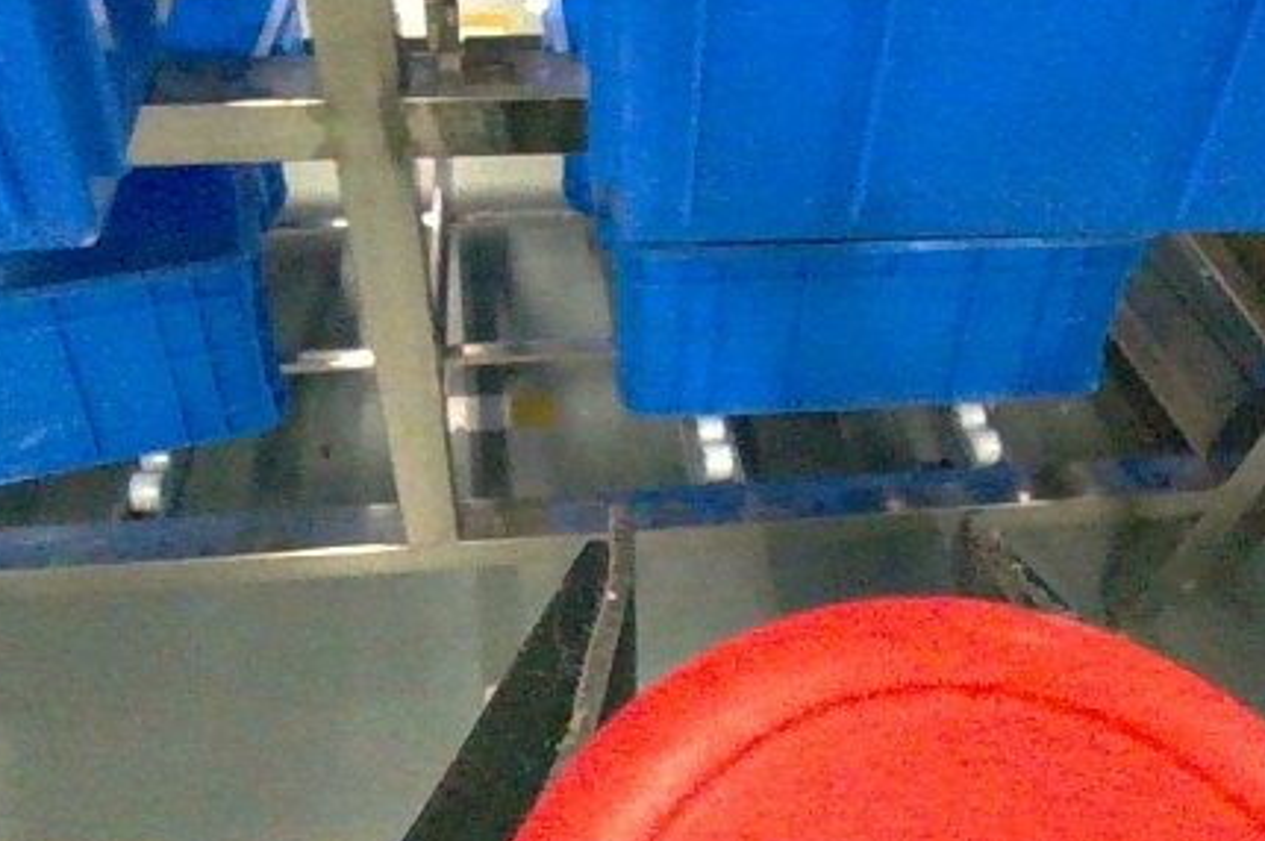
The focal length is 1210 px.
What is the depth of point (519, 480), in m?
1.212
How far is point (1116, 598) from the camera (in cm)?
115.0
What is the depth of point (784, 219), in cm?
46.6
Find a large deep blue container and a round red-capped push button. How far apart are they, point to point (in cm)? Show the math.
Large deep blue container: pixel (748, 327), depth ~ 92.8 cm
Round red-capped push button: pixel (884, 798), depth ~ 6.3 cm
Difference in the image plane ~ 4.3 cm
Depth difference = 92.8 - 6.3 = 86.5 cm
Total distance = sqrt(difference in the image plane**2 + depth difference**2) = sqrt(4.3**2 + 86.5**2) = 86.6 cm
